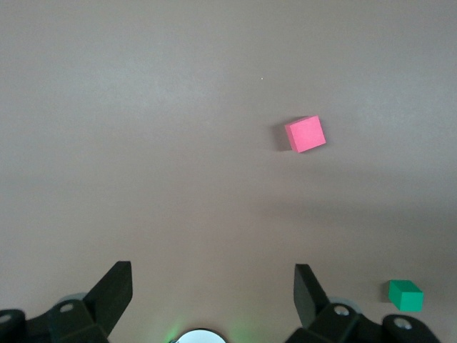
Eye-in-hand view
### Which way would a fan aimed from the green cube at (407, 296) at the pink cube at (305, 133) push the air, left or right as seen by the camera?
left

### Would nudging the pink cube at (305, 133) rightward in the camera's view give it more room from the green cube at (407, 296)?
no

